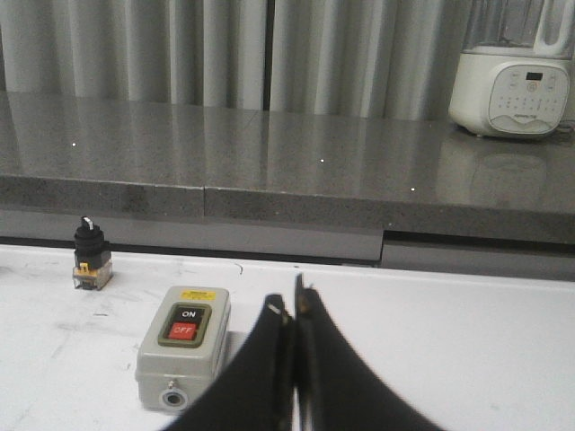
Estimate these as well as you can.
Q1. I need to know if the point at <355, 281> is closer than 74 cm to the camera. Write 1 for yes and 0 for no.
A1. 1

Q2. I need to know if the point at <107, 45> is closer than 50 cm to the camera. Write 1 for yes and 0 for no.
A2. 0

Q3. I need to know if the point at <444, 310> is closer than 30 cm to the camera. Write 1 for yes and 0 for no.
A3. 0

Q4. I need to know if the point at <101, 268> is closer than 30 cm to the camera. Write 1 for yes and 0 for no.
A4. 0

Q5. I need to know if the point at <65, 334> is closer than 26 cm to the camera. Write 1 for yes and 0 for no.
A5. 0

